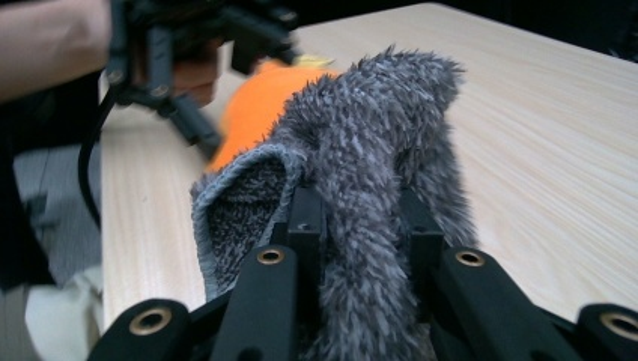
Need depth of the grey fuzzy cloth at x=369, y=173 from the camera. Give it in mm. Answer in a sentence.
It's roughly 81 millimetres from the lens.

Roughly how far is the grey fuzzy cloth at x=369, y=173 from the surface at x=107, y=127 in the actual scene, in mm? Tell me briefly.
Roughly 357 millimetres.

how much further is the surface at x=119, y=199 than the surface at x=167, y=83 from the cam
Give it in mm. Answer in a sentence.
It's 82 millimetres farther away.

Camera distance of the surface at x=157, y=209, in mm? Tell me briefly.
Estimated at 250 millimetres.

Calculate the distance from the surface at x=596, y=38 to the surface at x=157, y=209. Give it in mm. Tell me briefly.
~1655 millimetres

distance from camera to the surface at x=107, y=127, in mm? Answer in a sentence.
Its depth is about 344 millimetres.

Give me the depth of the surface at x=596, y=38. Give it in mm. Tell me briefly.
Roughly 1248 millimetres.

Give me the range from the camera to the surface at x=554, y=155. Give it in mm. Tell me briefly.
Roughly 275 millimetres.

